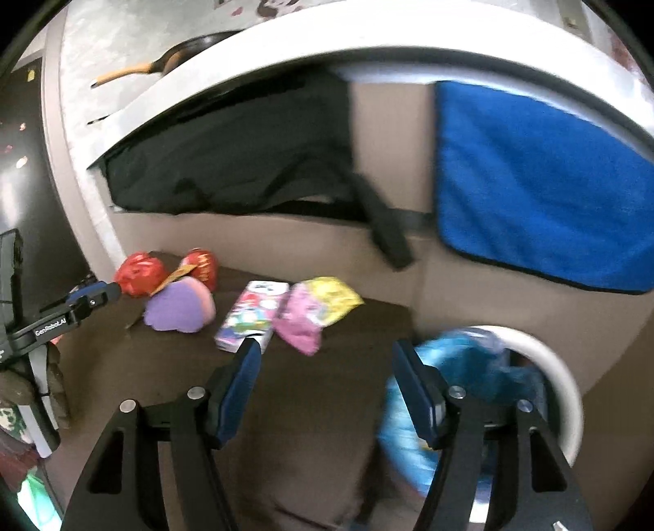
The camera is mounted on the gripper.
Give the range difference of the dark brown table at column 335, row 392 relative to the spot at pixel column 241, row 355. 132 millimetres
What depth would a depth sensor at the camera report for the spot at pixel column 398, row 448? 171 millimetres
Work out how far the pink-and-yellow pouch at column 319, row 311 is from the camera's viewpoint. 272 millimetres
How far is the spot at pixel column 110, row 267 from where the picture was taken? 648 millimetres
